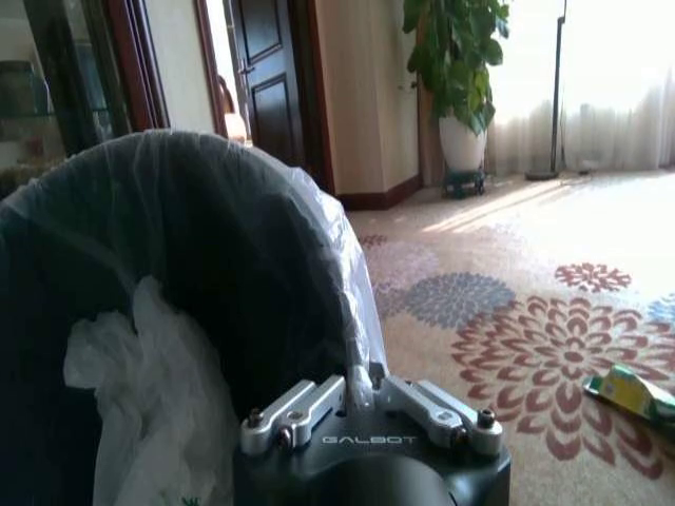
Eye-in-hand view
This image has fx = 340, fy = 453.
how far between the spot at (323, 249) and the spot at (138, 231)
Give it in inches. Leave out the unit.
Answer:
4.5
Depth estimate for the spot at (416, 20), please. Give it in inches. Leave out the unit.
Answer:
85.9
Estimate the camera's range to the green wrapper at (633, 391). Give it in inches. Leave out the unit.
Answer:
26.5
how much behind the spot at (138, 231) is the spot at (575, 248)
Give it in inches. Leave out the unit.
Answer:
46.4
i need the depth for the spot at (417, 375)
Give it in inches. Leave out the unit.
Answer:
34.8
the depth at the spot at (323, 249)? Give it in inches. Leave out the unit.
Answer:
7.1
